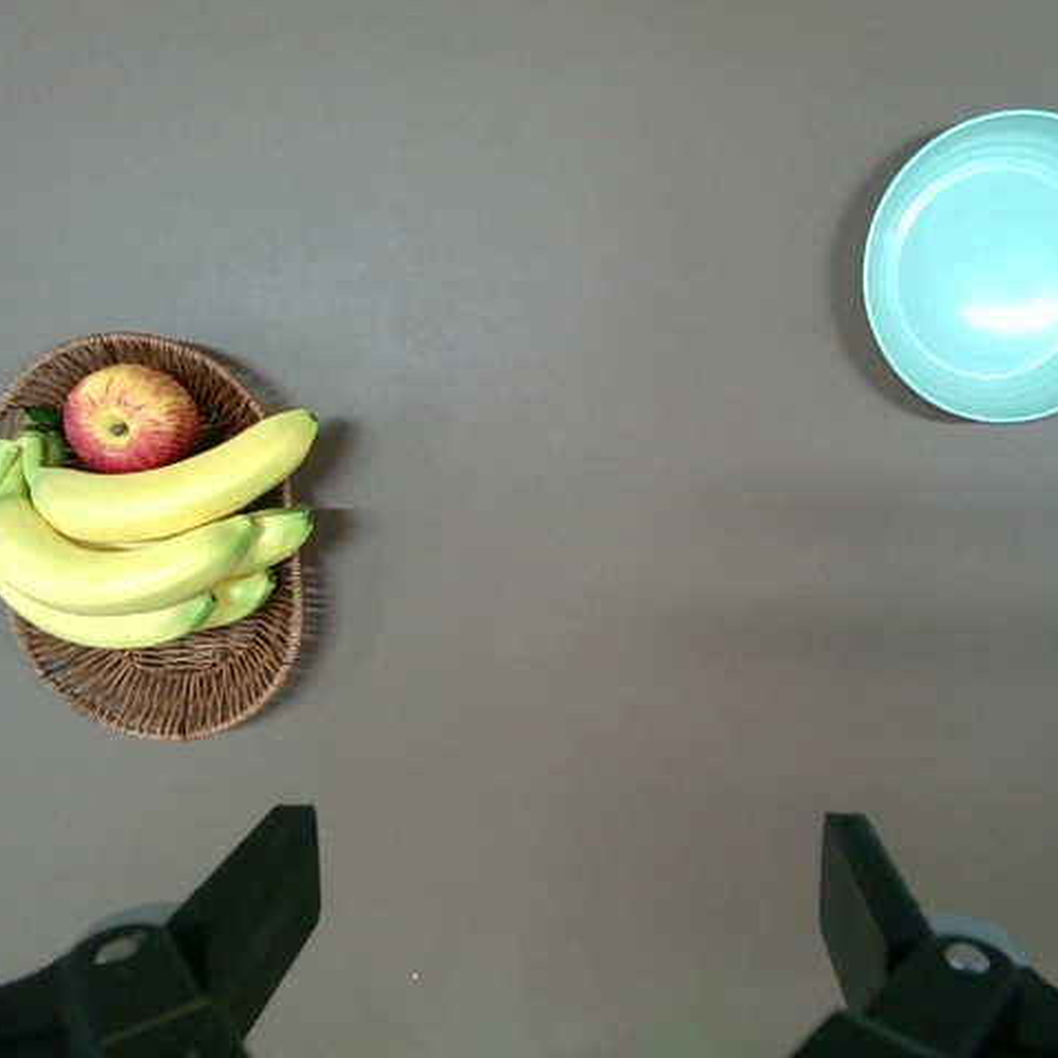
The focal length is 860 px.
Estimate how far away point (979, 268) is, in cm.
57.6
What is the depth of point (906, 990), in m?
0.099
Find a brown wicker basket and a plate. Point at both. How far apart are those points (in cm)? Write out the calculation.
Brown wicker basket: at (199, 683), depth ~ 60.8 cm
Plate: at (1012, 252), depth ~ 57.5 cm
Offset across the image ~ 63.9 cm
Depth offset = 60.8 - 57.5 = 3.3 cm
Total distance = sqrt(offset across the image**2 + depth offset**2) = sqrt(63.9**2 + 3.3**2) = 64.0 cm
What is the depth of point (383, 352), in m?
0.585
